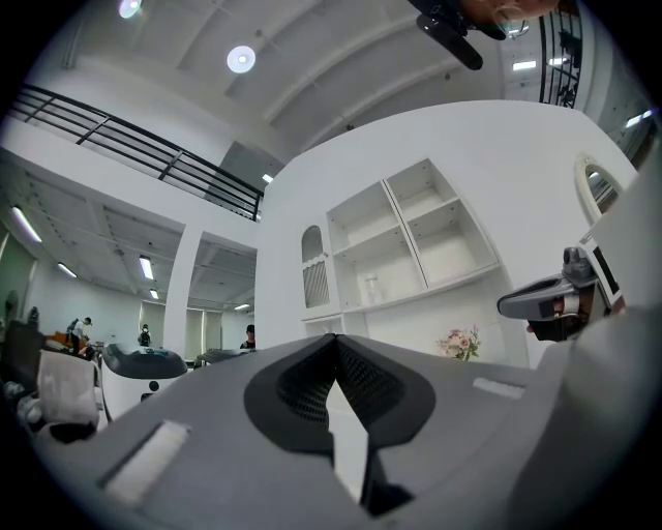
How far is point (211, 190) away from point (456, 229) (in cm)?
293.2

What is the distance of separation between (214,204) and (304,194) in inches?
47.78

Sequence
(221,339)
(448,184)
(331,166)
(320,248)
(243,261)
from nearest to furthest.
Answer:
(448,184), (320,248), (331,166), (243,261), (221,339)

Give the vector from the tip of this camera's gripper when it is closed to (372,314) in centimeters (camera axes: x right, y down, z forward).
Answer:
(22.6, 25.4, 76.9)

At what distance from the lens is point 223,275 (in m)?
2.93

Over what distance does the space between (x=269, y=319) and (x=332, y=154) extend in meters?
1.90

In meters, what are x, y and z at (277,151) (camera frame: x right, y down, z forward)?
(-1.342, -2.676, 3.203)

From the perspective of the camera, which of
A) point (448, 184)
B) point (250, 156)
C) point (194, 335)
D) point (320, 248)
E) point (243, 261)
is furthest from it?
point (194, 335)

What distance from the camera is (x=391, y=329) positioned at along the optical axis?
0.79 meters

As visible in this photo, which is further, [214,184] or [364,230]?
[214,184]

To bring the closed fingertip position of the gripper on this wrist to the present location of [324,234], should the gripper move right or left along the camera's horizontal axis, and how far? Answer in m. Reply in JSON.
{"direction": "left", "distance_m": 0.061}

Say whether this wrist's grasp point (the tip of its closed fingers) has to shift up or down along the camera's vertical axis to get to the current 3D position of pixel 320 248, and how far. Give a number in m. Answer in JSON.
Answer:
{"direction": "up", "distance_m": 0.131}

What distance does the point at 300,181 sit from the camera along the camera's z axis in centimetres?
179.8

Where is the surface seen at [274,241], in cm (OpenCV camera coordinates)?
(-68.9, -24.1, 176.4)

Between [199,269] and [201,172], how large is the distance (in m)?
1.79

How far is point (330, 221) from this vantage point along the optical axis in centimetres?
97.8

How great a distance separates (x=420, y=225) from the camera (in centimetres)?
67.7

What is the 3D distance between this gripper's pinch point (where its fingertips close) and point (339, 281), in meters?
0.70

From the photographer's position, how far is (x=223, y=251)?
2157 millimetres

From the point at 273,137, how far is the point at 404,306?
15.187 feet

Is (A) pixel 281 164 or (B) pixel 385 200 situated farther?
(A) pixel 281 164

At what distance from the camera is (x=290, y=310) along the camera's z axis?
130.2cm

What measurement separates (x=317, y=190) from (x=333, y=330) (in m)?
1.32

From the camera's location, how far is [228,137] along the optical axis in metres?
2.39

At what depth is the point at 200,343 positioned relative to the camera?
14.081 ft

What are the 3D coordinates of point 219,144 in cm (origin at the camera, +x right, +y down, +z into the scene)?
(-226.1, -235.1, 226.0)

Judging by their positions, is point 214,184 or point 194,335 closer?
point 214,184
